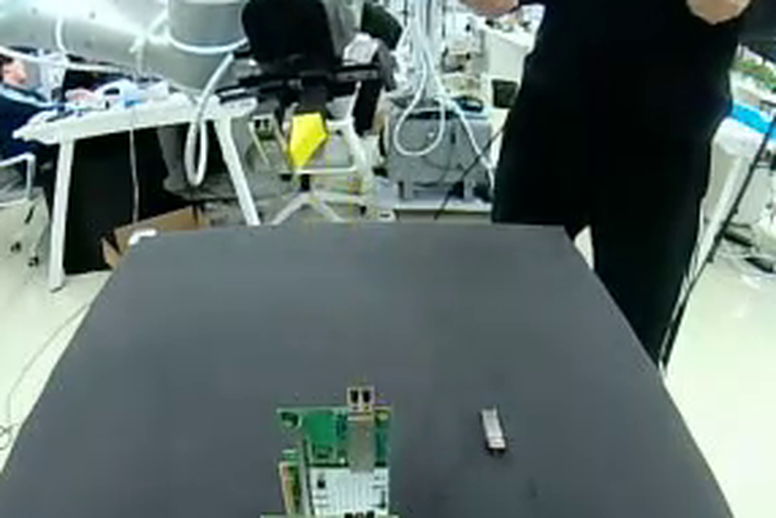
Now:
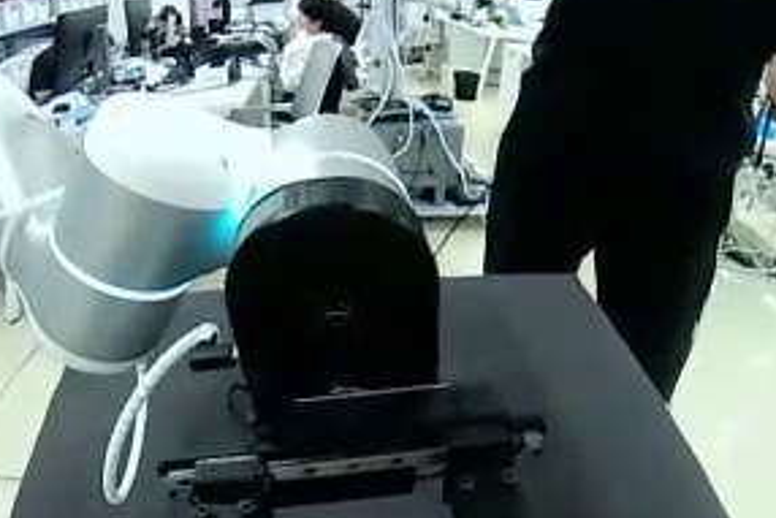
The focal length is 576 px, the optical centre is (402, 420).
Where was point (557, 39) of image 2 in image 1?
[551, 22]
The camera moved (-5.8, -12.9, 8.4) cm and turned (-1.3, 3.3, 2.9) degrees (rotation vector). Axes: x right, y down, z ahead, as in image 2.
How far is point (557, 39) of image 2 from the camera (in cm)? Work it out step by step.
Same point in image 1: (551, 22)
Lens distortion: too large to triangulate
Depth ≈ 74.1 cm
